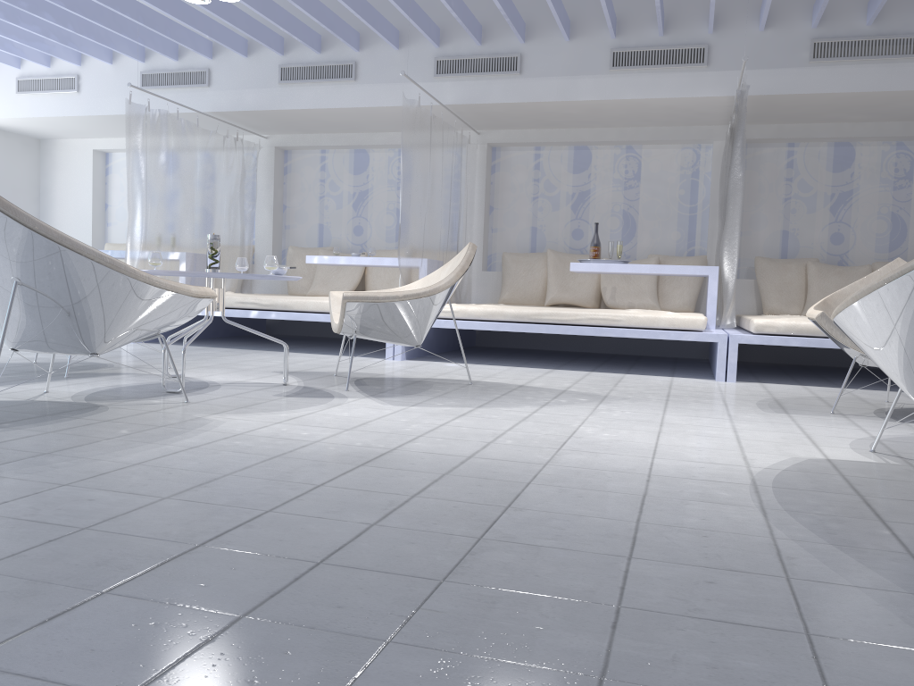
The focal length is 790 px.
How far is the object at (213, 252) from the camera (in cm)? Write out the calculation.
Edge pixels: (214, 233), (213, 271)
Physical size ≈ 18.2 cm
Apparent size = √((214 - 213)² + (271 - 233)²) = 38 px
Depth = focal length · physical size / apparent size = 790 · 18.2 / 38 = 378.4 cm
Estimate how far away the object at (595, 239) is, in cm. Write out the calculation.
Edge pixels: (596, 222), (595, 259)
Physical size ≈ 28.3 cm
Apparent size = √((596 - 595)² + (259 - 222)²) = 37 px
Depth = focal length · physical size / apparent size = 790 · 28.3 / 37 = 604.2 cm
